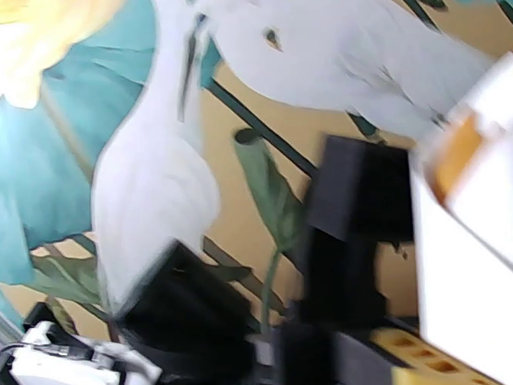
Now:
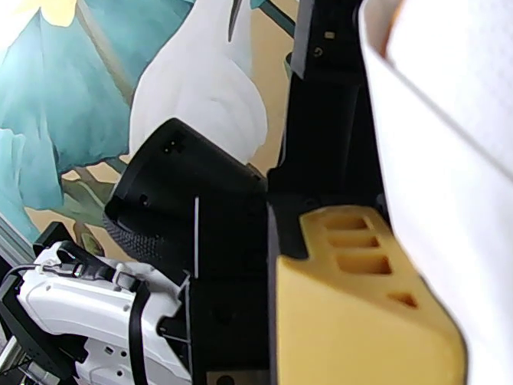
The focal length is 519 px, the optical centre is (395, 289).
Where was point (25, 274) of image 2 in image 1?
[16, 352]
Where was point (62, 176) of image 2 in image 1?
[32, 253]
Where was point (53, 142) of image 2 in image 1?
[22, 219]
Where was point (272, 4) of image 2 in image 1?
[217, 85]
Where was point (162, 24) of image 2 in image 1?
[118, 106]
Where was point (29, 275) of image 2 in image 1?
[20, 353]
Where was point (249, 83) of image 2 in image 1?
[201, 161]
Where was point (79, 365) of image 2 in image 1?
out of view
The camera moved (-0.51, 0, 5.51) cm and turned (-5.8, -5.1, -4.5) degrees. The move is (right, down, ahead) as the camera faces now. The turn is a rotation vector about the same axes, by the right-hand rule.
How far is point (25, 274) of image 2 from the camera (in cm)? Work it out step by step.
Same point in image 1: (16, 352)
Lens distortion: too large to triangulate
Depth: about 31.0 cm
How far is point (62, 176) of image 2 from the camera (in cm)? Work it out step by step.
Same point in image 1: (32, 253)
Lens distortion: too large to triangulate
Depth: about 59.2 cm
